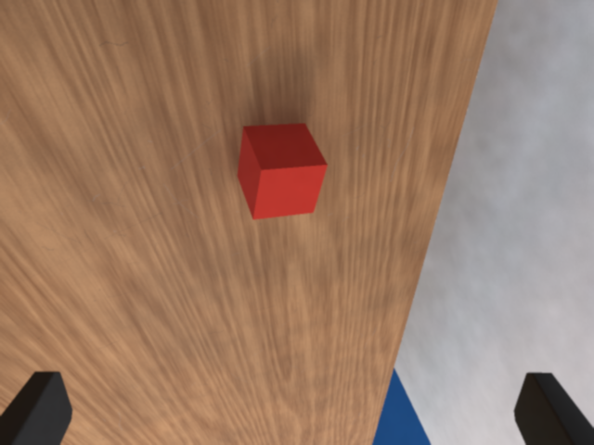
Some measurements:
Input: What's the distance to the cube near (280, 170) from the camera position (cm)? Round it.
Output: 19 cm.
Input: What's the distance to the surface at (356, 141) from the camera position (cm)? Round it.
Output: 24 cm.
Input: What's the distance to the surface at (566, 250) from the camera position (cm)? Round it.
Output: 33 cm.
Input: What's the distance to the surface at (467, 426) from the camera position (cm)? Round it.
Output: 57 cm.
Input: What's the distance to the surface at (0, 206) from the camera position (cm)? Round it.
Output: 20 cm.
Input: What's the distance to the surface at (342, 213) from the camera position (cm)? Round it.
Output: 28 cm.
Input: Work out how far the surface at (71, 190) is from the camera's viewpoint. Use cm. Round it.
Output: 20 cm.
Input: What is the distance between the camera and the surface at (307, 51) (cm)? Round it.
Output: 19 cm.
